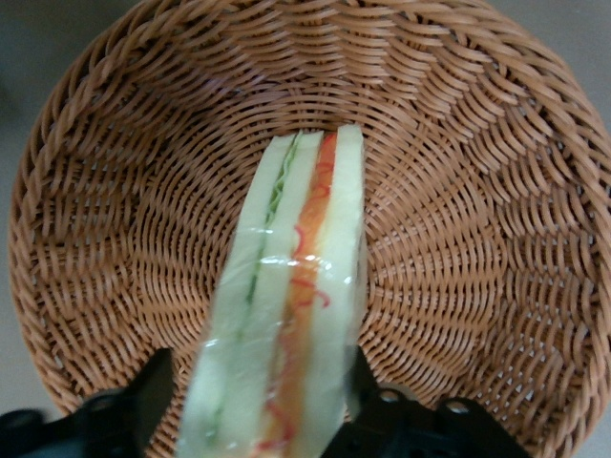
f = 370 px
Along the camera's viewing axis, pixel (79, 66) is 160 millimetres out.
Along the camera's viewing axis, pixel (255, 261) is 144 millimetres out.
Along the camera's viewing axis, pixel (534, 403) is 188 millimetres out.
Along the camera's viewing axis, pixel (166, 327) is 228 millimetres out.
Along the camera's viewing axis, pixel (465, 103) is 175 millimetres out.
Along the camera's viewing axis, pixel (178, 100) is 190 millimetres out.
